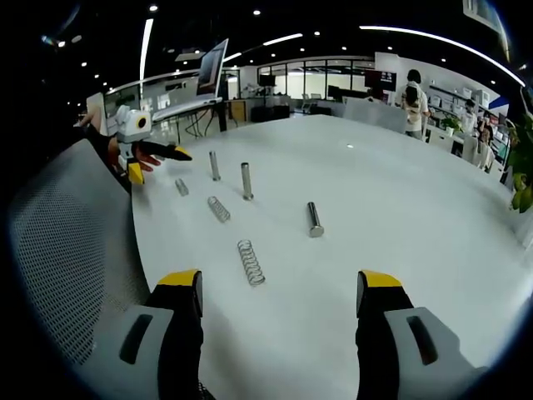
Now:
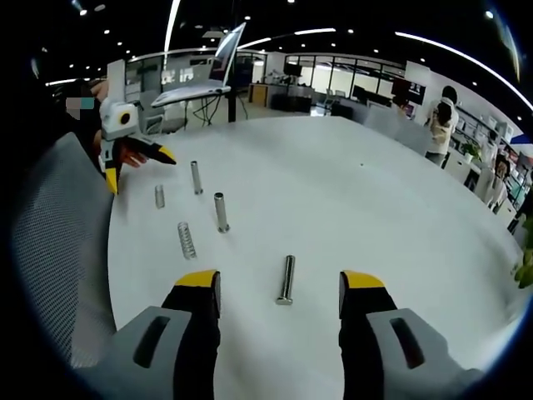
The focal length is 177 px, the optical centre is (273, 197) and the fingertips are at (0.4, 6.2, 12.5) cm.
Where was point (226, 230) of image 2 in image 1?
[251, 197]
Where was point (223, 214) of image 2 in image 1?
[249, 181]
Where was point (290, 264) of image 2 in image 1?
[312, 210]
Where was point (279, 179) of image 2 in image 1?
[282, 163]
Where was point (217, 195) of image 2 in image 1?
[243, 164]
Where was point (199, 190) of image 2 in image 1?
[217, 177]
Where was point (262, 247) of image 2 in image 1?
[285, 205]
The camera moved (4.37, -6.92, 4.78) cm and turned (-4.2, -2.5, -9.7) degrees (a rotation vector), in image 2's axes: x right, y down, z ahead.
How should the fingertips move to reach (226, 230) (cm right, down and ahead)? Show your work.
In image 1: (251, 197)
Lens distortion: small
With the camera's turn undone = (251, 197) rotated by (4.2, 2.5, 9.7) degrees = (260, 181)
Shift in y = 181 - 230 = -49 px
Pixels from centre = 181 - 197 = -16 px
Depth = (focal length * move down - pixels from centre * move ahead) / shift = (177 * (-6.92) - (-16) * 4.78) / (-49) = (-1224.84 - (-76.48)) / (-49) = -1148.36 / (-49) = 23.4 cm
Right of the camera ≈ -6.4 cm
Down from the camera ≈ 4.6 cm
From the fingertips = (right, down, depth) - fingertips = (-6.4, 4.6, 23.4) - (0.4, 6.2, 12.5) = (-6.8, -1.6, 10.9) cm
If I closed now, would that point be between the fingertips? no
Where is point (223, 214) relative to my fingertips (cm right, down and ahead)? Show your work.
In image 1: (249, 181)
Lens distortion: small
With the camera's turn undone = (249, 181) rotated by (4.2, 2.5, 9.7) degrees = (261, 165)
Shift in y = 165 - 214 = -49 px
Pixels from centre = 165 - 197 = -32 px
Depth = (focal length * move down - pixels from centre * move ahead) / shift = (177 * (-6.92) - (-32) * 4.78) / (-49) = (-1224.84 - (-152.96)) / (-49) = -1071.88 / (-49) = 21.9 cm
Right of the camera ≈ -6.3 cm
Down from the camera ≈ 2.2 cm
From the fingertips = (right, down, depth) - fingertips = (-6.3, 2.2, 21.9) - (0.4, 6.2, 12.5) = (-6.7, -4.0, 9.4) cm
If I closed now, would that point be between the fingertips? no
